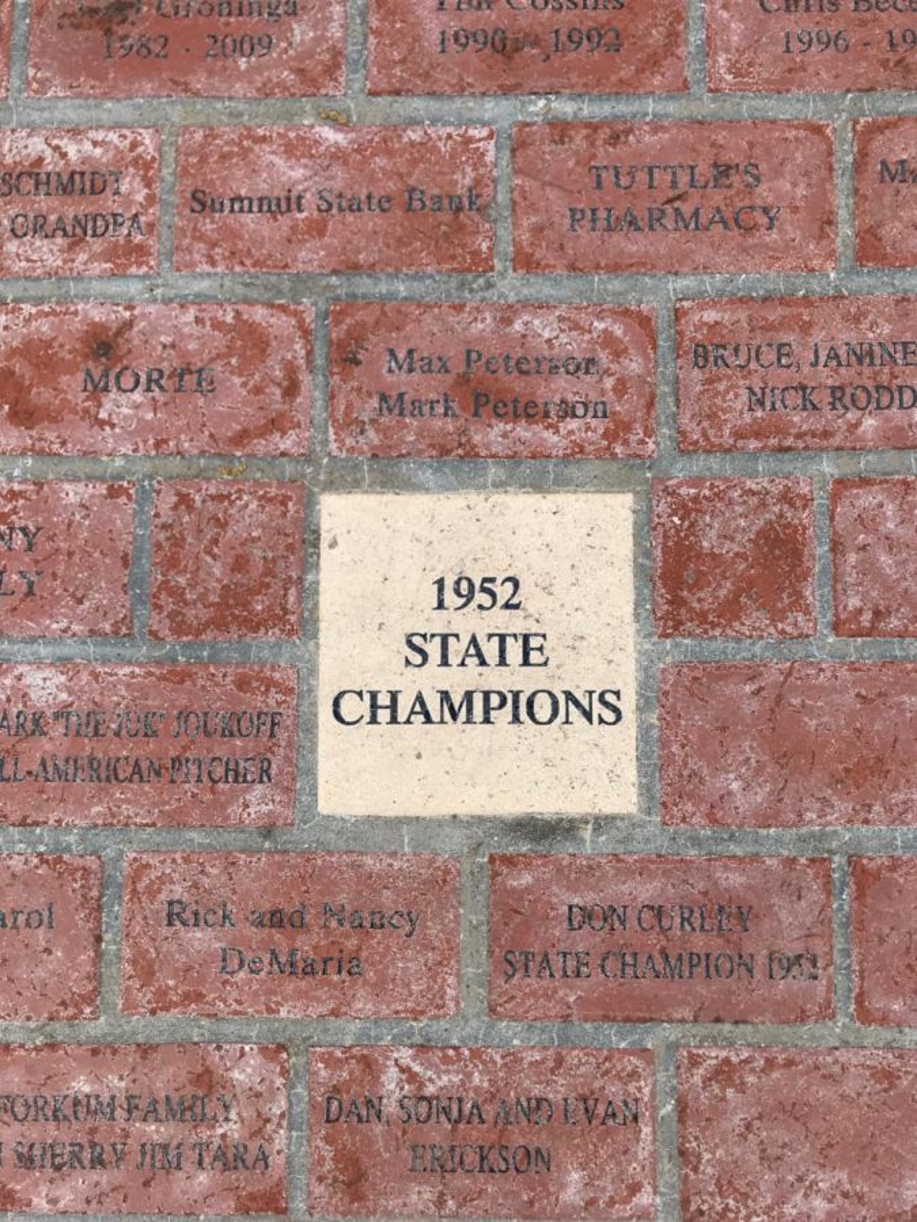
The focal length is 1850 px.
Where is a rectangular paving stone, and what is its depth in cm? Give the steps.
Position in the image: (660, 940)
Edges: (492, 937), (829, 942)
Span in the image = √((829 − 492)² + (942 − 937)²) = 337 px
Actual span ≈ 20.0 cm
Distance = focal length × actual span / span in the image = 1850 × 20.0 / 337 = 109.8 cm
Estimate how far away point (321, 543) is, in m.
1.122
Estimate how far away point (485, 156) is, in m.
1.136
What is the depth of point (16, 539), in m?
1.127
